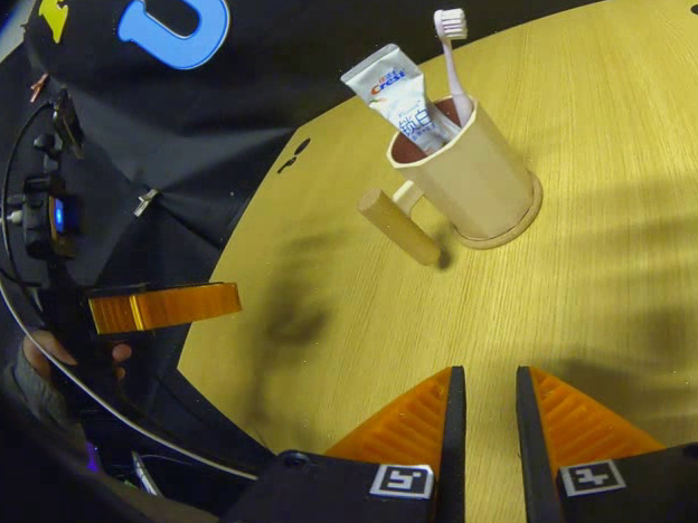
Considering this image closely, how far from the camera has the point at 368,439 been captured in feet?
0.34

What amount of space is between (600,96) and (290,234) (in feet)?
1.63

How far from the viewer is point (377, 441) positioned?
10.0 cm

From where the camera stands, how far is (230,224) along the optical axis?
4.072 feet

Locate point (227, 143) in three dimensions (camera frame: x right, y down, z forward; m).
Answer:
(-0.391, -0.374, 1.001)

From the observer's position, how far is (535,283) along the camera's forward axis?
0.22 m

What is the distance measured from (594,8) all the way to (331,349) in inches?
25.14

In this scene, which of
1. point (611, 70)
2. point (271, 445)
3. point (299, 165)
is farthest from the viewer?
point (299, 165)

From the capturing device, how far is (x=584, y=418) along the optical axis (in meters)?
0.09

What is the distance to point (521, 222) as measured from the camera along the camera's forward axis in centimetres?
24.8

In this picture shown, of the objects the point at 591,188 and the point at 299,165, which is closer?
the point at 591,188

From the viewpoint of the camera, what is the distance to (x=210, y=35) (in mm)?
591

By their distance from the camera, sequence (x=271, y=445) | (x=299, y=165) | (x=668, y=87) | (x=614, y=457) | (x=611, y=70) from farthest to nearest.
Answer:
(x=299, y=165) → (x=271, y=445) → (x=611, y=70) → (x=668, y=87) → (x=614, y=457)

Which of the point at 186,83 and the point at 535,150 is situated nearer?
the point at 535,150

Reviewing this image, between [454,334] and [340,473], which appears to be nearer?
[340,473]

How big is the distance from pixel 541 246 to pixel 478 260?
0.06 metres

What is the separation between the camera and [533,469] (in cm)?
7.3

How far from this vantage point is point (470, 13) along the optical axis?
439mm

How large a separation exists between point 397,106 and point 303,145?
61.1 cm

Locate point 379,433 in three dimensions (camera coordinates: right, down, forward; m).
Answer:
(0.005, 0.063, 0.105)

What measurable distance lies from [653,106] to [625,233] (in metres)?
0.15

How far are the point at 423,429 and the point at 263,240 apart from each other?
2.011ft

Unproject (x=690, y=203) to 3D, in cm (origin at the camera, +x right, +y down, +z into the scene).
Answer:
(20.8, -3.5, 14.5)
